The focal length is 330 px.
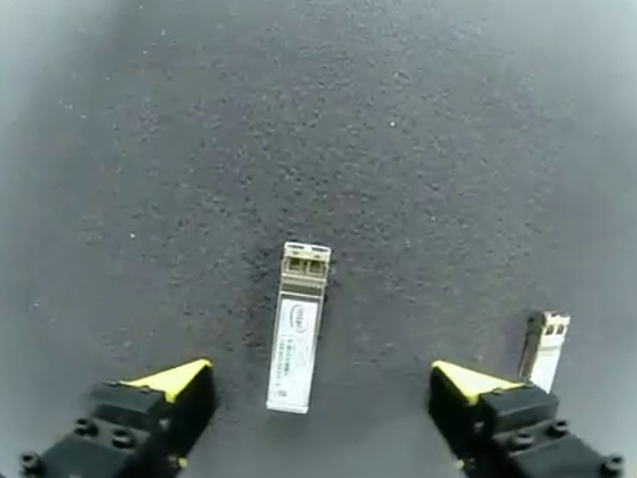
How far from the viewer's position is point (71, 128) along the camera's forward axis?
4.07 inches

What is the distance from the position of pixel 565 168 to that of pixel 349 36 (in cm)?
10.5

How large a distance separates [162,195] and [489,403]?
0.121 meters

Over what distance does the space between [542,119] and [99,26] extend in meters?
0.210

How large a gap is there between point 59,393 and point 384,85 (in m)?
0.185

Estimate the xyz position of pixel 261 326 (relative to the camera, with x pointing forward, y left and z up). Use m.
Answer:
(0.101, 0.018, -0.028)

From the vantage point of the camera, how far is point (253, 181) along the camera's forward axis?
0.341 feet

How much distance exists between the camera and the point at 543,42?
0.111 meters

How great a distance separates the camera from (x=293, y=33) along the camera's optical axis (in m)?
0.107

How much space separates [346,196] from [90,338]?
4.35 inches

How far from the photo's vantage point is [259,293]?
10.2 centimetres

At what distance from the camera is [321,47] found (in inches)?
4.22

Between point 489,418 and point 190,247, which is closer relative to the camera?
point 489,418

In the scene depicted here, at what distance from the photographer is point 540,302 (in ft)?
0.340

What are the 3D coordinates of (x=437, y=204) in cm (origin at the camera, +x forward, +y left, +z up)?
(10.5, -4.0, 1.2)

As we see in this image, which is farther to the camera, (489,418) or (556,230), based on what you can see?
(556,230)

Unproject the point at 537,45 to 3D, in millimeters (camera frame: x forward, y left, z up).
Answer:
(111, -107, 96)

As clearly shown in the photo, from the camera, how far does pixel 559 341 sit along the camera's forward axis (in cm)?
9.6

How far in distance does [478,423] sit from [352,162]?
89 mm

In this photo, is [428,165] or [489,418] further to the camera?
[428,165]

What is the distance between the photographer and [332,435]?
0.099m
